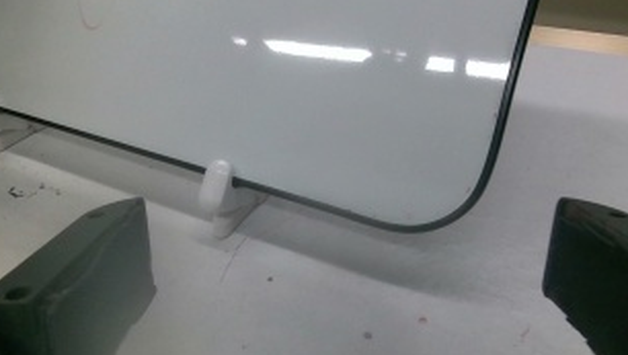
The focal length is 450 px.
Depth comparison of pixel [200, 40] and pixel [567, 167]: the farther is pixel [567, 167].
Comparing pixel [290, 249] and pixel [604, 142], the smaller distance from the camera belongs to pixel [290, 249].
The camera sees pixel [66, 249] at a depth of seven centimetres.
